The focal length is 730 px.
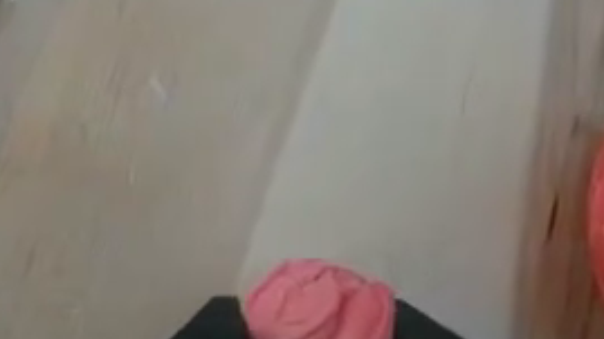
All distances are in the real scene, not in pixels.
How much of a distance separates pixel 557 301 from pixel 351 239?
0.110 feet

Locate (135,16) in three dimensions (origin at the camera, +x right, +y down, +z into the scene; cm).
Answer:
(-2.8, -2.6, 12.1)

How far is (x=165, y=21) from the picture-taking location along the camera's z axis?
0.399ft

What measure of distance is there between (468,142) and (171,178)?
0.05m

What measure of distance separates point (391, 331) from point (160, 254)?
0.128 feet

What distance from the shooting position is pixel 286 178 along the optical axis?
0.384ft

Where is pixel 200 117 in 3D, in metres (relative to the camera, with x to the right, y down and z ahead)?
(-0.017, -0.008, 0.118)

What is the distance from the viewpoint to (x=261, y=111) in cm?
11.9

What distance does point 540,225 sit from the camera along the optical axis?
119 mm

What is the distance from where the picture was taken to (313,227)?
0.12 metres

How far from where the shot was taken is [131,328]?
108mm

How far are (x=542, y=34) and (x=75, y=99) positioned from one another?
0.259 ft

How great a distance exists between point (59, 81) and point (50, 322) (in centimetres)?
3.9

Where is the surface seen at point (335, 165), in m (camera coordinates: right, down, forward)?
(0.005, -0.001, 0.118)

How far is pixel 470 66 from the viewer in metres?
0.12

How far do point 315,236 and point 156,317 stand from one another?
28mm

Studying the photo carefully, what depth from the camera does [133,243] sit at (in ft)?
0.37

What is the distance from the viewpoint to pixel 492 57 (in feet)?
0.41
